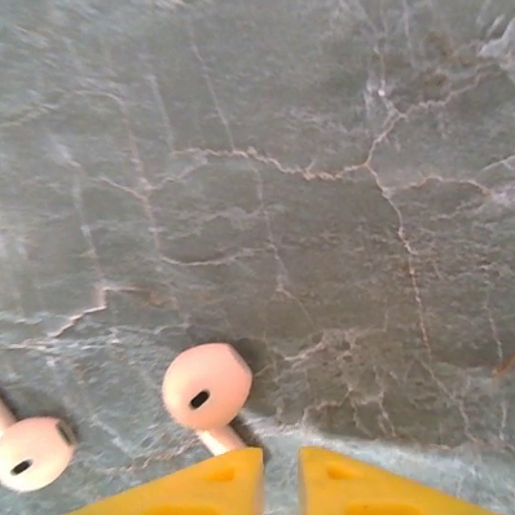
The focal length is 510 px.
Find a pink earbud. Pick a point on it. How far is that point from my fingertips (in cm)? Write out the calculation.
Where the fingertips would meet: at (281, 469), depth ≈ 9.3 cm
Pink earbud: at (206, 383), depth ≈ 9.4 cm
Forward = object depth − fingertip depth = 9.4 − 9.3 = 0.1 cm
Right of the fingertips ≈ -1.4 cm
Down from the fingertips ≈ -1.6 cm
Straight-line distance = √(forward² + right² + down²) = √(0.1² + (-1.4)² + (-1.6)²) = 2.1 cm
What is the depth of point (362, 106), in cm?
7.9
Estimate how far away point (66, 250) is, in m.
0.10
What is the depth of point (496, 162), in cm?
7.7
